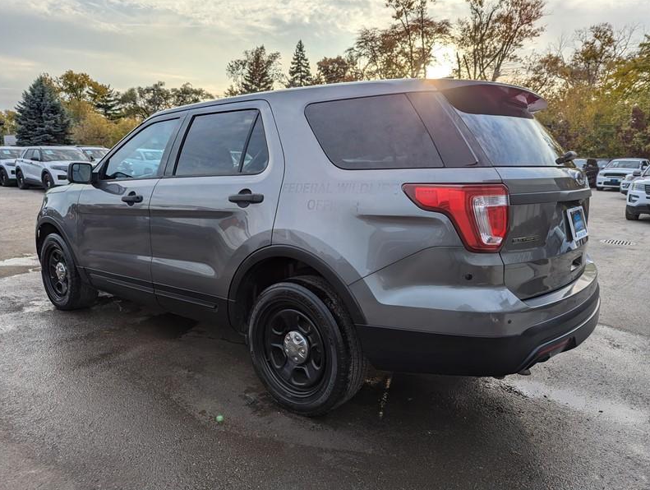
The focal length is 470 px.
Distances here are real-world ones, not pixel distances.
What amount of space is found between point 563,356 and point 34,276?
613cm

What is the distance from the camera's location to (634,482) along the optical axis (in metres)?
2.27

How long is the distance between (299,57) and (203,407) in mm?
66356

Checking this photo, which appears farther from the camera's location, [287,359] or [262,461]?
[287,359]

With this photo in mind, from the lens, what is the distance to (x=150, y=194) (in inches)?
139

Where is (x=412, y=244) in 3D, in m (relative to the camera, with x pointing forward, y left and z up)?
(2.25, -0.42, 0.00)

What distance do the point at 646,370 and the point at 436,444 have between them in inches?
80.3

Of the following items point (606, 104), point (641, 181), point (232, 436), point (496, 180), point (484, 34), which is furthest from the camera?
point (606, 104)

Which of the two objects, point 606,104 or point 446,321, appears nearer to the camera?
point 446,321

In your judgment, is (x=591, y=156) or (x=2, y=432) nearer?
(x=2, y=432)

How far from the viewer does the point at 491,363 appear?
221cm

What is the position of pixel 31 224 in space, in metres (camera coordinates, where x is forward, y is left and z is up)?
(10.40, 6.55, 0.47)

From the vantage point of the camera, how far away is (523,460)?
8.03 feet

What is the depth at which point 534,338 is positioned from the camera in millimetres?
2250

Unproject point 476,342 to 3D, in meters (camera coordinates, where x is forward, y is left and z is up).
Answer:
(2.18, -0.71, -0.45)

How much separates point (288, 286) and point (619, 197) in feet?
70.4

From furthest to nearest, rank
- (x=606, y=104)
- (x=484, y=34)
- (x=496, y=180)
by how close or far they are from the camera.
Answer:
(x=606, y=104), (x=484, y=34), (x=496, y=180)

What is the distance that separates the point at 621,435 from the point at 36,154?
67.8ft

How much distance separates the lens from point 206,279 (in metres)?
3.17

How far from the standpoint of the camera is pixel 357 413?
2876 mm

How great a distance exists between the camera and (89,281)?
14.1 ft

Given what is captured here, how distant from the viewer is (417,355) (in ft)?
7.74

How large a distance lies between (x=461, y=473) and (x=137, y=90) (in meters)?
78.2
